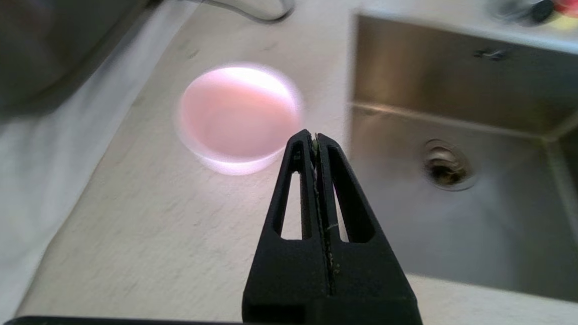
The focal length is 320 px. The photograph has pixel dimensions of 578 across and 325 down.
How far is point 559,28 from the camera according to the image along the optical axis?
521 millimetres

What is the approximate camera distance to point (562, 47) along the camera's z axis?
0.511m

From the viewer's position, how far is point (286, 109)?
349 millimetres

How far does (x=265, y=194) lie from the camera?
0.325 meters

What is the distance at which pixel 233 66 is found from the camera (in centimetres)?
34.4

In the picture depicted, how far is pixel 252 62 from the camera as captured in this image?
1.382 feet
